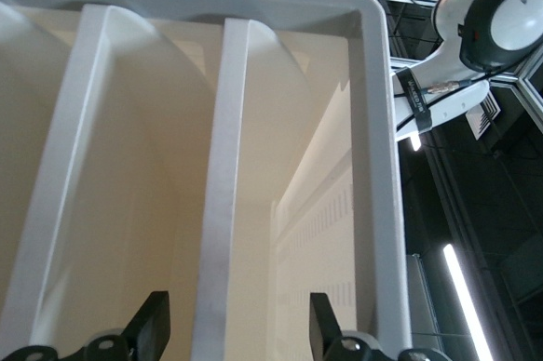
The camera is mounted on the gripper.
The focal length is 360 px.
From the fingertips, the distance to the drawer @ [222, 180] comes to 6.6 centimetres.
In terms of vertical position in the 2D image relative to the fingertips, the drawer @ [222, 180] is further up.
